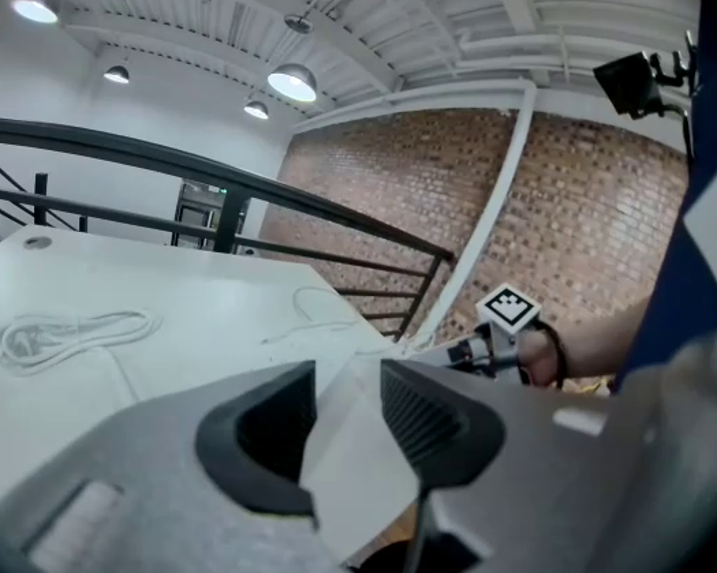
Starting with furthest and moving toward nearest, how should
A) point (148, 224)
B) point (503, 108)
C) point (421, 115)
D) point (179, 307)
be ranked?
1. point (421, 115)
2. point (503, 108)
3. point (148, 224)
4. point (179, 307)

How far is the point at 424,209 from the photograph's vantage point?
1.819m

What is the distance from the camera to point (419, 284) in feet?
6.099

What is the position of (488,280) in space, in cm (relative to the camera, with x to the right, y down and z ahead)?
(96.5, -2.6, 142.0)

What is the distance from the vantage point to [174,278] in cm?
29.9

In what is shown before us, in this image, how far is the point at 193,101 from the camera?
2287mm

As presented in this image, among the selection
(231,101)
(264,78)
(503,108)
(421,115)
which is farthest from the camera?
(231,101)

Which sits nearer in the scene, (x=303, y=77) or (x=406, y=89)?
(x=303, y=77)

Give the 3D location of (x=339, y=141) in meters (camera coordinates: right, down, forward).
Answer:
(-0.265, -2.294, 2.750)

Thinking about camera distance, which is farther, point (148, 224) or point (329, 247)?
point (329, 247)

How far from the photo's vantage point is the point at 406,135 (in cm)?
191.8

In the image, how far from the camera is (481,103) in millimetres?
1282

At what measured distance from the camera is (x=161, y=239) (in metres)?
2.926

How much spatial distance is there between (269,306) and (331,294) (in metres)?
0.198

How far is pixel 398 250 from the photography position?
6.624ft

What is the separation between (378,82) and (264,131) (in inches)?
124.27

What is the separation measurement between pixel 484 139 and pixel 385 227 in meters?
1.365

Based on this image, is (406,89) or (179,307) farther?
(406,89)

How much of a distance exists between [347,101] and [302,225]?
2.413 m

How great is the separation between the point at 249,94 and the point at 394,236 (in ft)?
15.978

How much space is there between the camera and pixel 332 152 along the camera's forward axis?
112.86 inches

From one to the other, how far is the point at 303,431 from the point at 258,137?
530.5cm

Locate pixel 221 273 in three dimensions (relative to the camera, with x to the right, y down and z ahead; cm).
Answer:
(-30.3, -2.3, 39.9)
